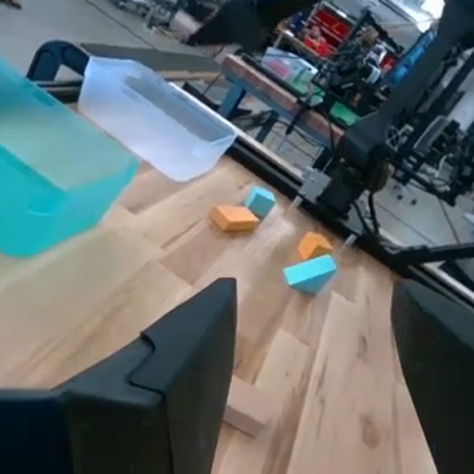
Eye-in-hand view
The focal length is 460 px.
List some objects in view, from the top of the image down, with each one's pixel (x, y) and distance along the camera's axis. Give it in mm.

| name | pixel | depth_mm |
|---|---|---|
| clear plastic bin | [155, 120] | 549 |
| blue block | [259, 201] | 616 |
| orange block | [229, 218] | 537 |
| orange block | [313, 245] | 586 |
| blue block | [309, 276] | 519 |
| wooden block | [248, 410] | 311 |

